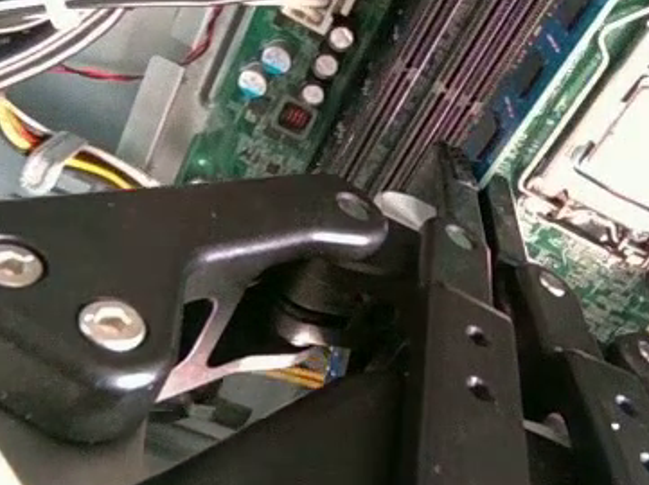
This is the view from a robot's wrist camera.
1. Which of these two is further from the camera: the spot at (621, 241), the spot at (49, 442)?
The spot at (621, 241) sits farther back.
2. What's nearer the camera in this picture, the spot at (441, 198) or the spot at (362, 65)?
The spot at (441, 198), it seems.
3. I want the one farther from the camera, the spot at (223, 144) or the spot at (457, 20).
Probably the spot at (223, 144).
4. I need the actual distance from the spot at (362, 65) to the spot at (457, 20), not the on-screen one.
Approximately 2.8 cm.
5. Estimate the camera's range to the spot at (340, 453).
7.7 cm, roughly.
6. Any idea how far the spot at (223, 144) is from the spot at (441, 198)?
That's roughly 9.6 cm.
